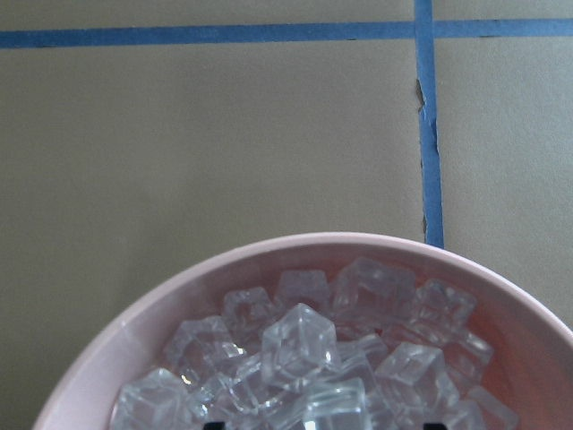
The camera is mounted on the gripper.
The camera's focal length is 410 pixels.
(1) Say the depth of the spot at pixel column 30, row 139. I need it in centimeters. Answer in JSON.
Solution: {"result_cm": 22.9}
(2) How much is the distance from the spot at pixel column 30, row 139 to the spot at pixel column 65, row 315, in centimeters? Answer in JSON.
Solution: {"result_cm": 9.9}
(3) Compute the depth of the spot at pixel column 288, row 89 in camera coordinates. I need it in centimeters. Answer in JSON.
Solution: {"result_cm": 23.3}
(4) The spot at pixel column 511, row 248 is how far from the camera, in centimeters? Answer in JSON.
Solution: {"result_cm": 22.9}
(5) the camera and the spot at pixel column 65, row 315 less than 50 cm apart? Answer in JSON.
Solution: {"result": true}
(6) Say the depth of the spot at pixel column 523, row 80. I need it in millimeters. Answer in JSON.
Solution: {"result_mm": 235}
